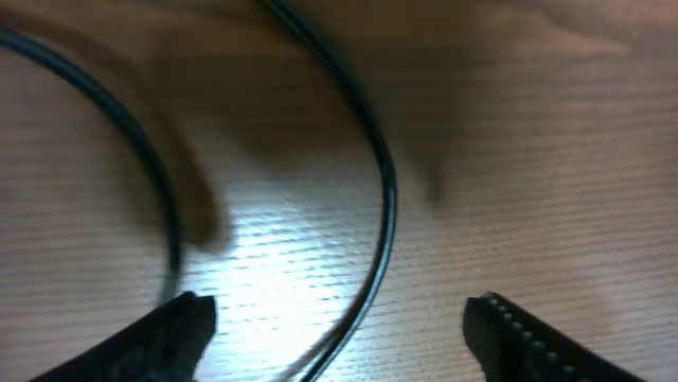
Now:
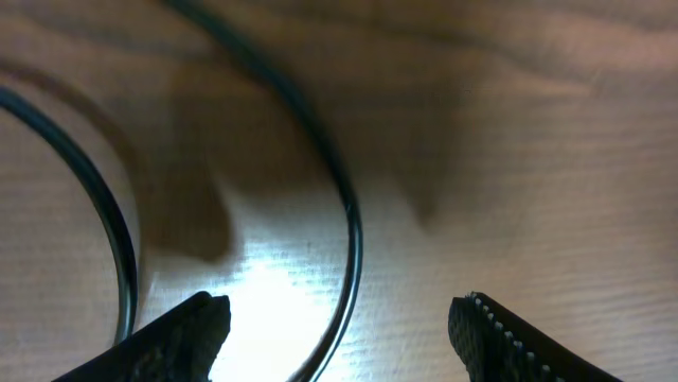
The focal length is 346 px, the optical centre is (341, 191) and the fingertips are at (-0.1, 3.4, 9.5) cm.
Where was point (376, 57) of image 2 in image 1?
[409, 14]
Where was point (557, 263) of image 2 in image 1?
[579, 240]
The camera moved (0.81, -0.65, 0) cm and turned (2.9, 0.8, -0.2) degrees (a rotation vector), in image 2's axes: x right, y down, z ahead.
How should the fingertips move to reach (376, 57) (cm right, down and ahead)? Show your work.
Same point in image 1: (409, 14)
Lens distortion: small
Corrected for the turn = (409, 14) rotated by (-2.9, -0.8, 0.2) degrees = (403, 36)
Disparity in x = 403 - 376 = 27 px
Pixels from centre = 403 - 341 = 62 px
Depth = (focal length * move right - pixels from centre * move ahead) / disparity = (346 * 0.81 - 62 * 0) / 27 = (280.26 - 0) / 27 = 280.26 / 27 = 10.4 cm
Right of the camera = (x - centre x) * depth / focal length = (376 - 341) * 10.4 / 346 = 1.1 cm
Down from the camera = (y - centre y) * depth / focal length = (57 - 191) * 10.4 / 346 = -4.0 cm
Offset = (right, down, depth) - fingertips = (1.1, -4.0, 10.4) - (-0.1, 3.4, 9.5) = (1.2, -7.4, 0.9) cm
Between the fingers? no
